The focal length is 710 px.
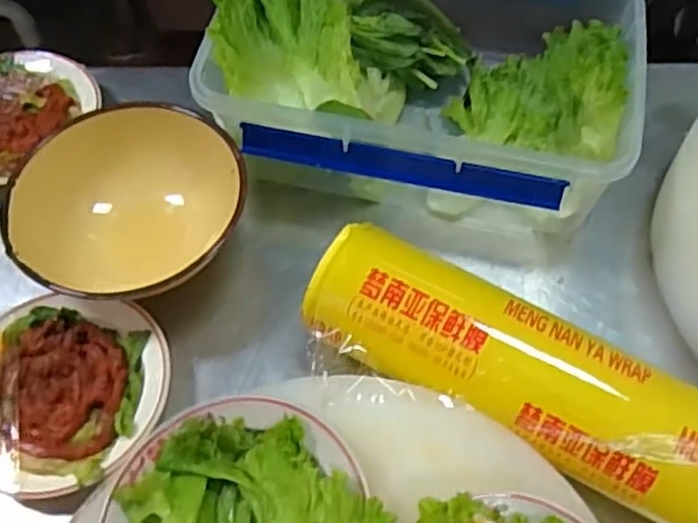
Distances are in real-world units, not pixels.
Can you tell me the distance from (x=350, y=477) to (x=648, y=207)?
1.170 feet

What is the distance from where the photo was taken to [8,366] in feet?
1.726

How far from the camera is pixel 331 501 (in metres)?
0.417

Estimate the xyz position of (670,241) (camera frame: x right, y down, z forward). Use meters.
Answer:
(0.253, -0.016, 0.545)

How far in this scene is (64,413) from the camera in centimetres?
51.9

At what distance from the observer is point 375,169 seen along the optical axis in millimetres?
539

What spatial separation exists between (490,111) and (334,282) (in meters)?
0.227

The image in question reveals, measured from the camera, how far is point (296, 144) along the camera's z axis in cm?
54.1

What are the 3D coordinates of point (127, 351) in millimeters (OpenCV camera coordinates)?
(-162, 66, 540)

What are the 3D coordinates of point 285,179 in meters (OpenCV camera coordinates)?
(-0.054, -0.071, 0.617)

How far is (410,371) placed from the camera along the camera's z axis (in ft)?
1.564

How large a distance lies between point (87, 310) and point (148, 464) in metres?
0.166

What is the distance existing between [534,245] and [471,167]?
0.384 ft

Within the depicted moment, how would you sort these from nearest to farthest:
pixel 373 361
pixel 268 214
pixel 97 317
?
pixel 373 361, pixel 97 317, pixel 268 214

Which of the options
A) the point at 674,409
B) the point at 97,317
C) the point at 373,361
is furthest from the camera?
the point at 97,317

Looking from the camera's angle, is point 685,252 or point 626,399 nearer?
point 626,399

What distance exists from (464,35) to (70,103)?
359mm

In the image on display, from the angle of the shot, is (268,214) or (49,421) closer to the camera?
(49,421)

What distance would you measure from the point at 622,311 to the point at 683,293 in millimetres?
55

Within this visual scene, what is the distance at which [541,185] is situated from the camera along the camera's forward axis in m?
0.520

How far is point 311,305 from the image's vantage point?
49.8 centimetres

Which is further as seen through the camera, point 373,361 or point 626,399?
point 373,361

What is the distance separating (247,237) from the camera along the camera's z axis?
2.026 feet
